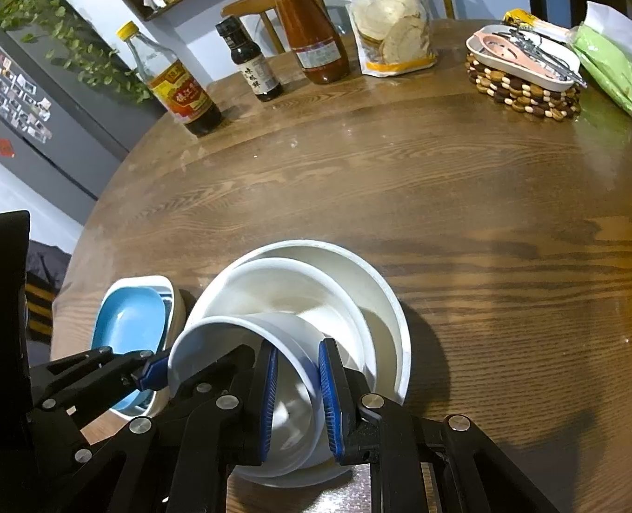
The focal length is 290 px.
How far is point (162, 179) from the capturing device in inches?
16.15

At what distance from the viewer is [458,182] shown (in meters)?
0.220

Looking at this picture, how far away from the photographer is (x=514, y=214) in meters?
0.189

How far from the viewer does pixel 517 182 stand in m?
0.199

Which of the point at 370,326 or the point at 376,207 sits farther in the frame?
the point at 376,207

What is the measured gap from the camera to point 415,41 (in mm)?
274

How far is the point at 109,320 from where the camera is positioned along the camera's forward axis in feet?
0.856

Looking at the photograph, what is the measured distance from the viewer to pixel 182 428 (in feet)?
0.215

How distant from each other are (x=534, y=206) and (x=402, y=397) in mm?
188

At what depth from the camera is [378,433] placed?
6.6 cm

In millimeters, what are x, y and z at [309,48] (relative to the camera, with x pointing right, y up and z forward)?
(-2, 283, 314)

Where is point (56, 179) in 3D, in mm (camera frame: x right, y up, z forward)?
(-1412, 463, 1055)

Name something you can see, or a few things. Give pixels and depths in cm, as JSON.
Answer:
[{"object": "small bowl", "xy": [213, 345], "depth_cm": 14.2}, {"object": "inner bowl", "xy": [287, 286], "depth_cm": 16.9}]

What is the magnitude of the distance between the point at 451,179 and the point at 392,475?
23.3cm

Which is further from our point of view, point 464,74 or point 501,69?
point 464,74

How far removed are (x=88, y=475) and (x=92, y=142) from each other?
1409mm

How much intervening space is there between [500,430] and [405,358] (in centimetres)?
9.4
